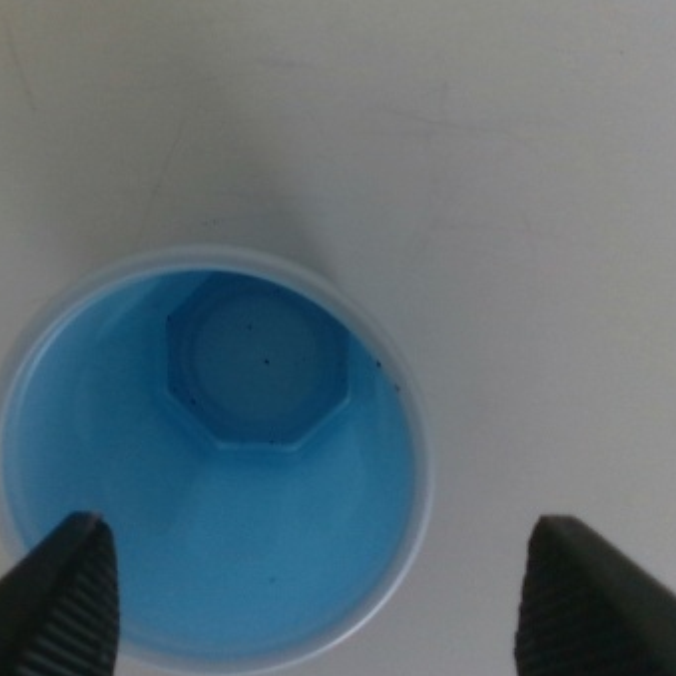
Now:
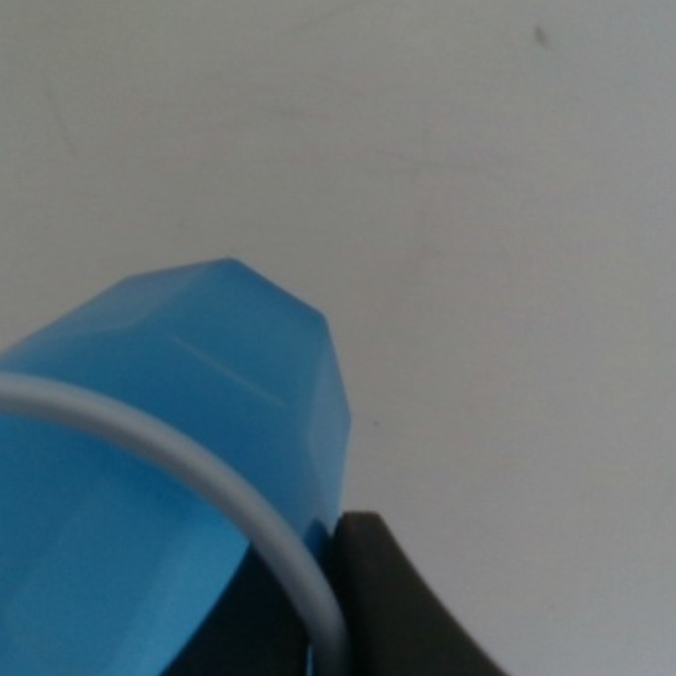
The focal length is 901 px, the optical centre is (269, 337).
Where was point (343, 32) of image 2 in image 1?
out of view
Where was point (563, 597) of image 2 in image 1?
hidden
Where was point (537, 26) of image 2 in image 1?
out of view
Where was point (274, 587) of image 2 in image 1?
on the gripper
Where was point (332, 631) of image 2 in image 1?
on the gripper
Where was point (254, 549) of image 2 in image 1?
on the gripper
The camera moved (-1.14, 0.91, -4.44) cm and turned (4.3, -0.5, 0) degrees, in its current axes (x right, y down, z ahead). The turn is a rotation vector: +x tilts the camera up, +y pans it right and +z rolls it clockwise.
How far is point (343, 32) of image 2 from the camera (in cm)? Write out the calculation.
Match in image 1: out of view, so can't triangulate
Depth by eye ≈ 25.3 cm
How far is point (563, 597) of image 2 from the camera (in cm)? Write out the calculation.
Match in image 1: hidden, so can't triangulate
Depth by eye ≈ 27.0 cm
